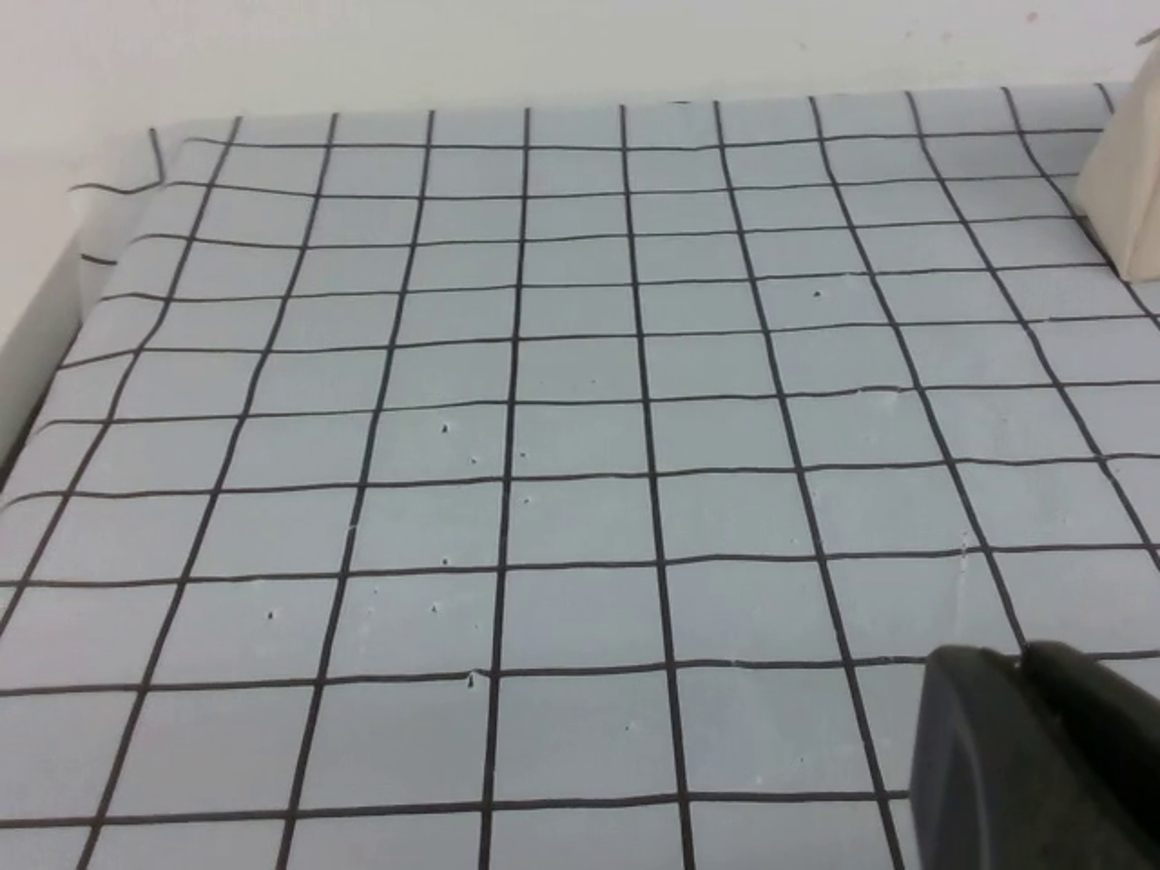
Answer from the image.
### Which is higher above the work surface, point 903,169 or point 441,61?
Point 441,61.

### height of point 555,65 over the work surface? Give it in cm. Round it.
Approx. 3 cm.

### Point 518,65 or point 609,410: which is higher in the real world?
Point 518,65.

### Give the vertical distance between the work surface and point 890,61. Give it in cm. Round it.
Approx. 2 cm.

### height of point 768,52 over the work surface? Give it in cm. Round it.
Approx. 3 cm.

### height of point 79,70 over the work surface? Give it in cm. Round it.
Approx. 4 cm.

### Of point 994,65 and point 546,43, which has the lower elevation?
Point 994,65.

